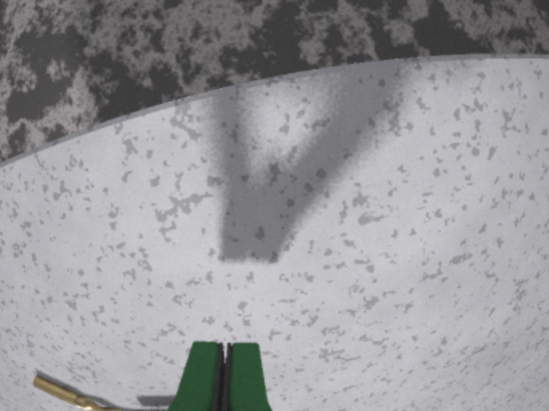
The drill bit near <79, 399> is the target. How far do I shift sideways and vertically to align? Roughly is fine. Answer in a sentence.
Answer: The offset is 11 cm left and 10 cm down.
Operator question: how far should I jog the arm left/right and up/down to center on the surface at <254, 135>? Roughly is fine. Reply in plain English.
Answer: 1 cm right and 7 cm up in the gripper's own frame.
In this picture, the surface at <430, 250> is left of the gripper or right? Tell me briefly.
Answer: Right, as far as I can tell.
From the wrist camera, does the surface at <6, 204> show up left or right of the gripper? Answer in a sentence.
Answer: I'm going with left.
The drill bit near <79, 399> — depth? Roughly is fine. Tell me briefly.
Answer: 16 cm, roughly.
How far is the surface at <254, 135> in front of your fingers, counting only the gripper's forward direction? Roughly is fine. Tell me briefly.
Answer: 3 cm in the pointing direction.
